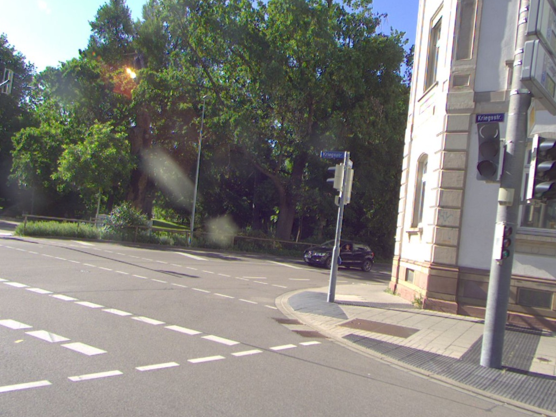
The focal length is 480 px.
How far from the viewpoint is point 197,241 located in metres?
27.1

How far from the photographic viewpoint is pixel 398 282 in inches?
559

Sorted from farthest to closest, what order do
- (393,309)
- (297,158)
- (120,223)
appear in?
(297,158) → (120,223) → (393,309)

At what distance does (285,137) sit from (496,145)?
1132 inches

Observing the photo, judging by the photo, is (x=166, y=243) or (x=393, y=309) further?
(x=166, y=243)

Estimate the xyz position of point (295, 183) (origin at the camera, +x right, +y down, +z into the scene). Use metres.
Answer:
(1.22, -1.72, 34.64)

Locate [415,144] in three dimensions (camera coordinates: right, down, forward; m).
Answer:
(4.02, -1.79, 14.14)

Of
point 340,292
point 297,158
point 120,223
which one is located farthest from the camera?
point 297,158

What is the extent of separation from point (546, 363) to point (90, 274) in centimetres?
975

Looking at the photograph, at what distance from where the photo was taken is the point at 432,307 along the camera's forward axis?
10.9 meters

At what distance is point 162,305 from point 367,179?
922 inches

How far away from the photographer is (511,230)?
650cm

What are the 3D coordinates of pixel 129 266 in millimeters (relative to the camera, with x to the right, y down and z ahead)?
(-4446, 1685, 14245)

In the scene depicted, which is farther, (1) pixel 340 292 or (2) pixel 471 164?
(1) pixel 340 292

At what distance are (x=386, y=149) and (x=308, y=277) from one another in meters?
17.6

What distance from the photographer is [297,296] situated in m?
12.4

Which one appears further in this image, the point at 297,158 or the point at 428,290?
the point at 297,158

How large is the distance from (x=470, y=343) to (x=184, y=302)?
518 centimetres

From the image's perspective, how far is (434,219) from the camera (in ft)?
36.8

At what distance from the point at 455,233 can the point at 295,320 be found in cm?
447

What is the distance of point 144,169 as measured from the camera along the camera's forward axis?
33.2 meters

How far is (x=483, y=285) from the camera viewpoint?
1053 centimetres

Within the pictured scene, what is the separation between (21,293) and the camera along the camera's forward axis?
8.12 m
